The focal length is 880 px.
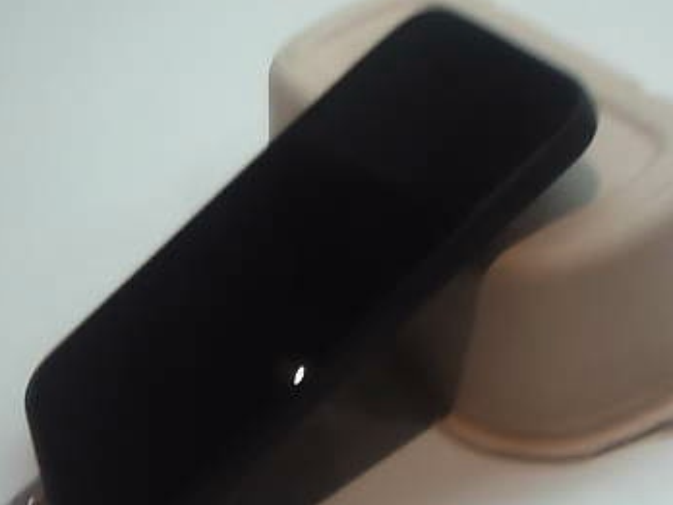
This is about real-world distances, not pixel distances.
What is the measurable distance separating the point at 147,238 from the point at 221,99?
0.088 m

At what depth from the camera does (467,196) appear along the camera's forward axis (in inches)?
8.20

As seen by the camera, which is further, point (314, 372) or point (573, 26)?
point (573, 26)

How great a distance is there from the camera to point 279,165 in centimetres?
24.4

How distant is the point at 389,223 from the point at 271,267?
33 mm

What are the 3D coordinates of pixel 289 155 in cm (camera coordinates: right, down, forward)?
(-1.3, -2.7, 24.5)

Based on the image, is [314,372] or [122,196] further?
[122,196]

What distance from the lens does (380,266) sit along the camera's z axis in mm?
211

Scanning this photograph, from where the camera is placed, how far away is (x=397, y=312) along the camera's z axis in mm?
207

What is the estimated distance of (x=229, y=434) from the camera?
20.9cm

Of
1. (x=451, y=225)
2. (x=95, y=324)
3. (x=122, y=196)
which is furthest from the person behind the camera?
(x=122, y=196)

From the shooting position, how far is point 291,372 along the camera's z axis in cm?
20.9

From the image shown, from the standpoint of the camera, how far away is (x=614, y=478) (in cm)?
22.3

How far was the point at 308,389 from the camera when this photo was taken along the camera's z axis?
20.7 cm

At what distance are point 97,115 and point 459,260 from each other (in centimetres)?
24.2

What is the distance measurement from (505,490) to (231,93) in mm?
226

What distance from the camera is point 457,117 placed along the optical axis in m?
0.223

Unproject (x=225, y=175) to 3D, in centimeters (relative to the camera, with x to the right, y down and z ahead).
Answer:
(-4.4, -3.0, 34.4)

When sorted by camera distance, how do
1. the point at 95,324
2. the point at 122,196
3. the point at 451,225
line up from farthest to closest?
the point at 122,196 > the point at 95,324 > the point at 451,225

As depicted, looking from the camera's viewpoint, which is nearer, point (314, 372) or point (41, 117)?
point (314, 372)

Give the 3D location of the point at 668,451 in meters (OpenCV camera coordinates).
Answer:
(0.083, 0.050, 0.225)

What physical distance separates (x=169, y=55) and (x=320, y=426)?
23.8 cm

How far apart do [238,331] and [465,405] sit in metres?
0.065
